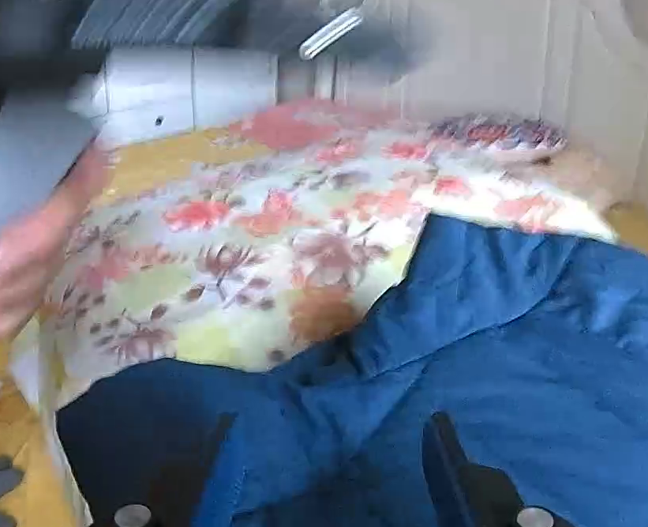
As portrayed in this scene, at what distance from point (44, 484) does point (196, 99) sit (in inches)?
78.55

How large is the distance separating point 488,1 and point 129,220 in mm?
1267

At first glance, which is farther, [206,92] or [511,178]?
[206,92]

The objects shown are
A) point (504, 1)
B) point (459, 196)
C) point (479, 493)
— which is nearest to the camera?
point (479, 493)

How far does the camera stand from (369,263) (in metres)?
0.456

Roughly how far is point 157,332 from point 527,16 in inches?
52.08

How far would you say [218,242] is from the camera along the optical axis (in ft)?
1.520

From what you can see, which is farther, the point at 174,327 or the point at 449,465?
the point at 174,327

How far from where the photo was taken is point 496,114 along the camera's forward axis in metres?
1.310

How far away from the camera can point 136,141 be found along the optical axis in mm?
1963

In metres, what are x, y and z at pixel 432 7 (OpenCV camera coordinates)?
(0.347, -0.849, 1.431)

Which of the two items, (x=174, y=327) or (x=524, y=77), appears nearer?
(x=174, y=327)

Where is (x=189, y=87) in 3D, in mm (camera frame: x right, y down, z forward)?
(-594, -787, 2025)

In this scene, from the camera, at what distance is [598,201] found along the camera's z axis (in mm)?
1014

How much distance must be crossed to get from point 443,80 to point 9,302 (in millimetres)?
1571

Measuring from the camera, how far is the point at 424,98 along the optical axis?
5.197 ft

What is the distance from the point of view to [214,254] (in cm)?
44.6

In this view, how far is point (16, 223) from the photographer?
132 mm

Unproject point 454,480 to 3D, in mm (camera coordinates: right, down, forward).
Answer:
(25, 42, 86)

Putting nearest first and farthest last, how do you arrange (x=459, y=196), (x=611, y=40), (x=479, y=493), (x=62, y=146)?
(x=479, y=493) → (x=62, y=146) → (x=459, y=196) → (x=611, y=40)

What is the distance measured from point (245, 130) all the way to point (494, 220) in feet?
4.300

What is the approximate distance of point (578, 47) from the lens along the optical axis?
3.601 ft

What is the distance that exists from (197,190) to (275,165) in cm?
12.1
